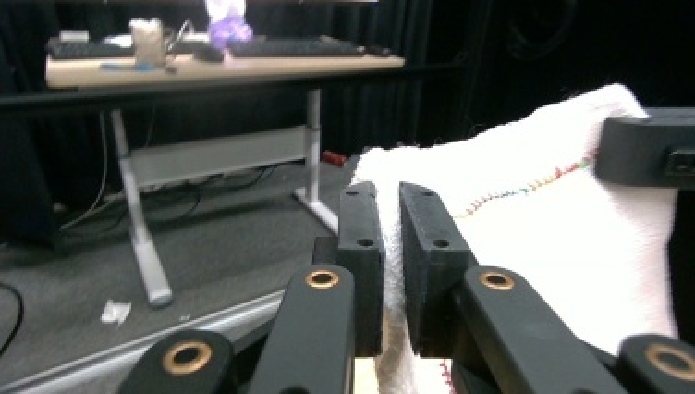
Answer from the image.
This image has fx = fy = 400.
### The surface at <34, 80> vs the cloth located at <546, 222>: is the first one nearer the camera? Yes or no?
no

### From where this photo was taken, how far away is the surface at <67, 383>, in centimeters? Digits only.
103.1

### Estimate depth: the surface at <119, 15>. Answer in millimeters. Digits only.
1288

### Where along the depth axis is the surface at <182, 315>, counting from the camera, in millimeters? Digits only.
1251

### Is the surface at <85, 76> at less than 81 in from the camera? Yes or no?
yes

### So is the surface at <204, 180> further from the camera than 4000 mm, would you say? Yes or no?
no

